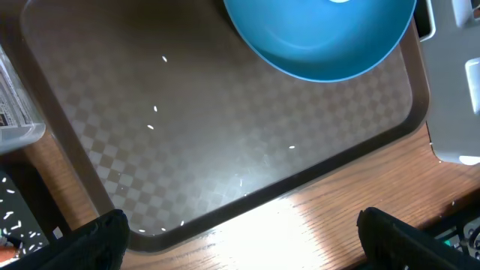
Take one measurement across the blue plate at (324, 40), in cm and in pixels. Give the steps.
True size ≈ 15.6 cm
Edges: (245, 40), (399, 40)
Apparent size = 399 − 245 = 154 px
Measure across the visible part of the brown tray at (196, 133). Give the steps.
True size ≈ 41.7 cm
Edges: (49, 126), (418, 126)
Apparent size = 418 − 49 = 369 px
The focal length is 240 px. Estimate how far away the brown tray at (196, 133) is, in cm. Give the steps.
Distance = focal length × true size / apparent size = 240 × 41.7 / 369 = 27.1 cm
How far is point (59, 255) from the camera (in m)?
0.06
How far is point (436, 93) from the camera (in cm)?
29.6
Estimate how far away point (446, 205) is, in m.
0.34
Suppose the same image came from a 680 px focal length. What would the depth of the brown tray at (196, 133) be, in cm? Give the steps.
Distance = focal length × true size / apparent size = 680 × 41.7 / 369 = 76.8 cm
